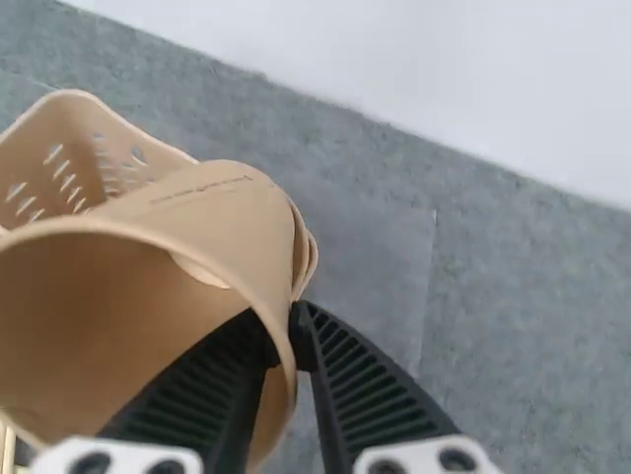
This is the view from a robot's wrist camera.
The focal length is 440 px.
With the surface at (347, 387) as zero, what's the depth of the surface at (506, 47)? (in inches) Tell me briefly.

Looks like 11.0in.

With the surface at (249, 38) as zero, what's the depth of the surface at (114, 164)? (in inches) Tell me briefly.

Looks like -5.9in.

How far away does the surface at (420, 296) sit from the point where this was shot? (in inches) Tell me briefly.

Roughly 16.7in.

